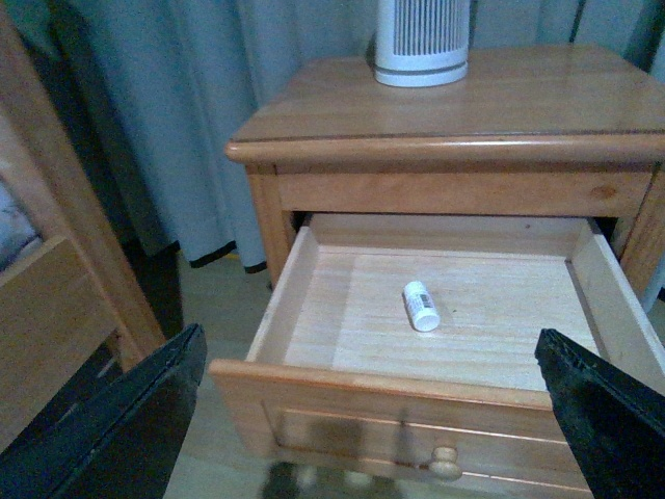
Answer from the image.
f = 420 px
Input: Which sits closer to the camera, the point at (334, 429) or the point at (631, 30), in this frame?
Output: The point at (334, 429)
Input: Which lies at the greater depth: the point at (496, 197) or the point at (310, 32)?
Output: The point at (310, 32)
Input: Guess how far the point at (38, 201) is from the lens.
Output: 50.7 centimetres
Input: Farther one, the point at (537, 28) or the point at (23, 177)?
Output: The point at (537, 28)
